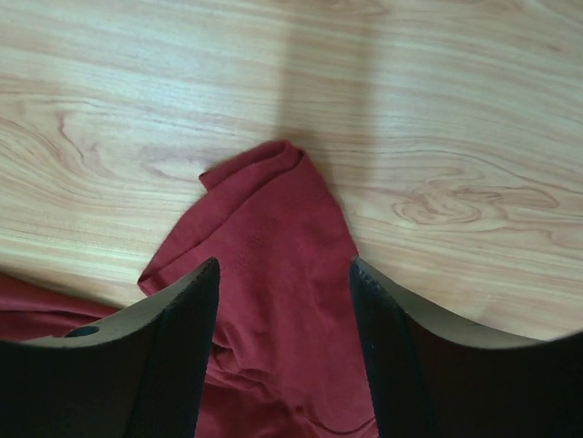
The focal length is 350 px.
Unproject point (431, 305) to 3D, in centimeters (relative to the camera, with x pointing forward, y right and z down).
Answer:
(9.3, 3.8, 2.3)

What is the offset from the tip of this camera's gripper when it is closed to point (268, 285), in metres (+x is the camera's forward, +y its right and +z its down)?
(0.056, -0.010, 0.019)

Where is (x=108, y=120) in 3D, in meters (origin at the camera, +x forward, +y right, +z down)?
(0.164, -0.084, -0.045)

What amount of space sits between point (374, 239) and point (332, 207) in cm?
3.2

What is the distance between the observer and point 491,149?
163 millimetres

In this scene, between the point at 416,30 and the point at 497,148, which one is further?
the point at 497,148

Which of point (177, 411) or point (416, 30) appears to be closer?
point (177, 411)

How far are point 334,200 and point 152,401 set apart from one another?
126 mm

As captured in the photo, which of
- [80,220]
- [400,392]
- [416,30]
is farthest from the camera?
[80,220]

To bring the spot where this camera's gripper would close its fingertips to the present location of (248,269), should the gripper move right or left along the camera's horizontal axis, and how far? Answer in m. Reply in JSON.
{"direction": "left", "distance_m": 0.021}

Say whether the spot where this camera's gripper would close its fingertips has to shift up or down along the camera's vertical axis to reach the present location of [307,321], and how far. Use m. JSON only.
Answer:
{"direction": "down", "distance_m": 0.044}

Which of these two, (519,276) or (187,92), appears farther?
(519,276)

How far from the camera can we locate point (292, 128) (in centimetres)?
16.2

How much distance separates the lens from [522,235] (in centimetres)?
18.8

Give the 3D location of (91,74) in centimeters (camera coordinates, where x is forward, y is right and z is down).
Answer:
(15.3, -8.6, -6.3)

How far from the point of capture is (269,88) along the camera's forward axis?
0.503ft

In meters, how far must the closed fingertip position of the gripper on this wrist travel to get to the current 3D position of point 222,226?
0.049

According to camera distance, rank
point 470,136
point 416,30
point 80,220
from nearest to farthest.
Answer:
point 416,30
point 470,136
point 80,220

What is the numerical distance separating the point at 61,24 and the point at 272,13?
0.287 feet

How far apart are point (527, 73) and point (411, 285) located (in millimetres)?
122

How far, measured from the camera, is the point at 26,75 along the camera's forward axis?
0.508ft

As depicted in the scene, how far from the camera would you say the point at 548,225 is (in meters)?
0.184

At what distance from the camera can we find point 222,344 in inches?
9.03

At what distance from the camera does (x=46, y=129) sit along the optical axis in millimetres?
168

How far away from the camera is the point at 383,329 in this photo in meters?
0.100

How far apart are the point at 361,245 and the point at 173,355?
12.9cm

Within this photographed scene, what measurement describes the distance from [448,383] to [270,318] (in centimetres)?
16.4
